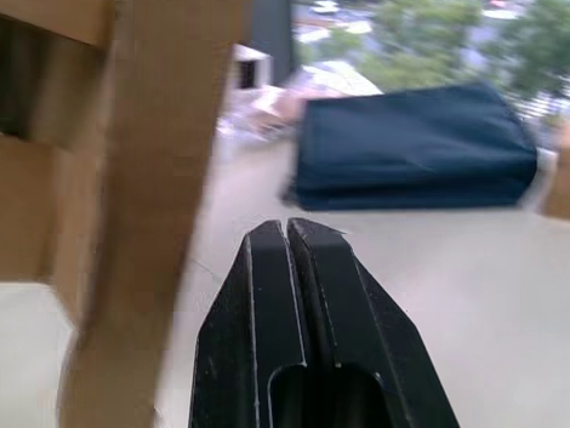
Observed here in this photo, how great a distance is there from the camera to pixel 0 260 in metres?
0.121

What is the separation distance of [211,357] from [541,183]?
469 millimetres

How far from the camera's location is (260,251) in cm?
7.6

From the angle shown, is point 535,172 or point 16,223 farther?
point 535,172

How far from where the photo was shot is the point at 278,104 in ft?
2.093

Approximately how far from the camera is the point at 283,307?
0.067 metres

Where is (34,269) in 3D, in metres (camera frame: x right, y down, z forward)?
(-0.068, 0.015, 0.124)

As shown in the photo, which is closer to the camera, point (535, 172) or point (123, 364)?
point (123, 364)

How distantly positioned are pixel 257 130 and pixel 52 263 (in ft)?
1.692

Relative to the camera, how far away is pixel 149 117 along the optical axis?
0.078m

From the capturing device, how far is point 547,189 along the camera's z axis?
1.424 feet

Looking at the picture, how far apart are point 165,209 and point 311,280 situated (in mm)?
30

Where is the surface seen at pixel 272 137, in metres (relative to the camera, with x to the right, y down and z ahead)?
(-0.018, -0.101, 0.630)

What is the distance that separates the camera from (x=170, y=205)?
84mm

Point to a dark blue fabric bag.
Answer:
(412, 149)

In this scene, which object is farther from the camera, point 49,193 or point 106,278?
point 49,193

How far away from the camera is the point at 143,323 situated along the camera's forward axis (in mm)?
88

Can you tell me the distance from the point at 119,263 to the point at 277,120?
22.48 inches
